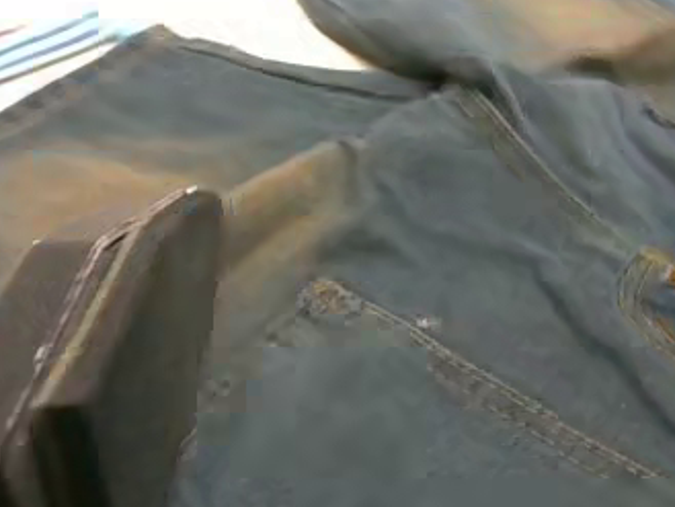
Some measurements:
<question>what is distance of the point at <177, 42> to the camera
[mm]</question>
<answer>415 millimeters</answer>
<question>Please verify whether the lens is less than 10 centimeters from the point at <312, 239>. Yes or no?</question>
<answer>no</answer>
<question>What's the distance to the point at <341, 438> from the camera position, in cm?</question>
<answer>23.8 centimeters</answer>
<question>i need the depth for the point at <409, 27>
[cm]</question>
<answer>41.5 centimeters</answer>
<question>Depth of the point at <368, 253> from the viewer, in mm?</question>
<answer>289 millimeters</answer>
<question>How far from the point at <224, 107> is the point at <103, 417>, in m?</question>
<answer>0.315 meters</answer>
